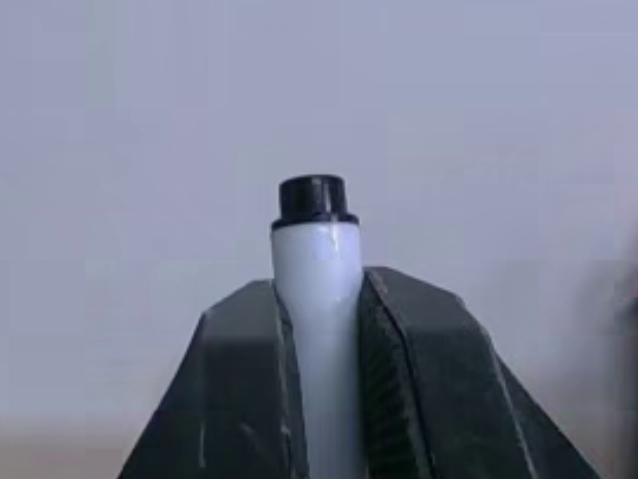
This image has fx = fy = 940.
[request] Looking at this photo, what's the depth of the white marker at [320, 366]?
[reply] 9.5 cm
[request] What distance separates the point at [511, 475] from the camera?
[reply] 6.7 cm
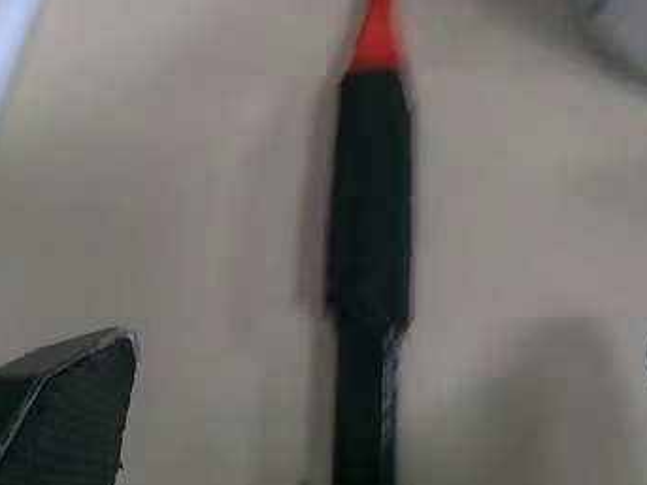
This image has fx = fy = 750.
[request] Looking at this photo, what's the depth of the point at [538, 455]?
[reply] 10.5 cm
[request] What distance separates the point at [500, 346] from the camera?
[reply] 11.2 cm
